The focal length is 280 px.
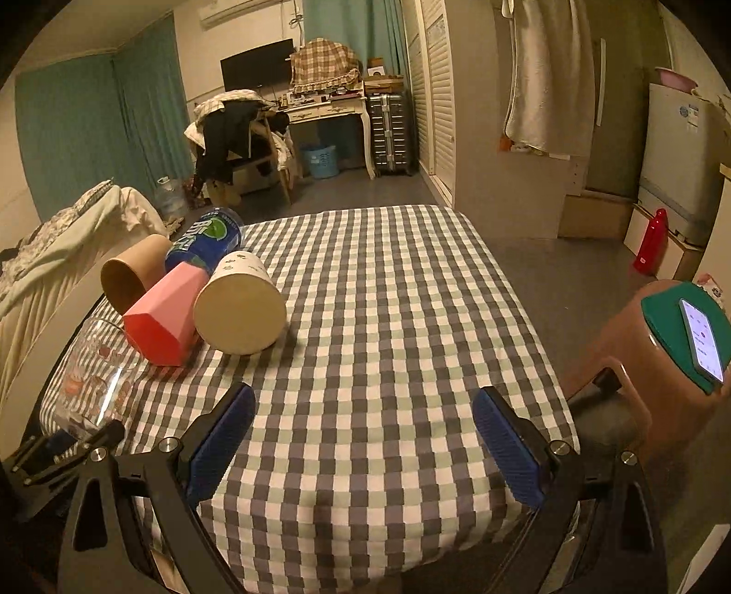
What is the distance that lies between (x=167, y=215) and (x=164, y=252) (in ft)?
8.382

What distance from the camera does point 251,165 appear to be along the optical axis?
1638mm

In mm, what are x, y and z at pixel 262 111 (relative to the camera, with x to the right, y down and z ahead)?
(-641, -1167, 1420)

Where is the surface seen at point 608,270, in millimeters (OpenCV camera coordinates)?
(1213, -144, 1030)

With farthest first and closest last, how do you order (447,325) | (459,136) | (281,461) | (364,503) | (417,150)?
(417,150), (459,136), (447,325), (281,461), (364,503)

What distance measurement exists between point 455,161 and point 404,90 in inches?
55.16

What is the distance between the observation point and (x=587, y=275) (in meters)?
1.020

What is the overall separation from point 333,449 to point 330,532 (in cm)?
5.2

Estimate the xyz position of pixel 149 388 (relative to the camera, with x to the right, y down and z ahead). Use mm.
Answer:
(-191, 79, 188)

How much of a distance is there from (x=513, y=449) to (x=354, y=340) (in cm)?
15.9

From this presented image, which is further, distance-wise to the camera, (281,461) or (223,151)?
(223,151)

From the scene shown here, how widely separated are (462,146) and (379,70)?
5.401 ft

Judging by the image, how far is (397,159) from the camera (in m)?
2.097

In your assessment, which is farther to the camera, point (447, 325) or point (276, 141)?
point (276, 141)

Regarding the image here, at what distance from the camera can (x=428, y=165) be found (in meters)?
1.810

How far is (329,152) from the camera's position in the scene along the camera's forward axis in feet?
7.366

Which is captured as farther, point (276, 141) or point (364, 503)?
point (276, 141)

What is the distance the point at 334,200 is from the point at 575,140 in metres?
1.569

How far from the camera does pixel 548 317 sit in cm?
87.0

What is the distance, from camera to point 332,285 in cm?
27.7

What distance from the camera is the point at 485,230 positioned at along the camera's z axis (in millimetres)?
1258

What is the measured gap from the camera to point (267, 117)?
1.512 metres

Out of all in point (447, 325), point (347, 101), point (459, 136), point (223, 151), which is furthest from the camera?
point (347, 101)
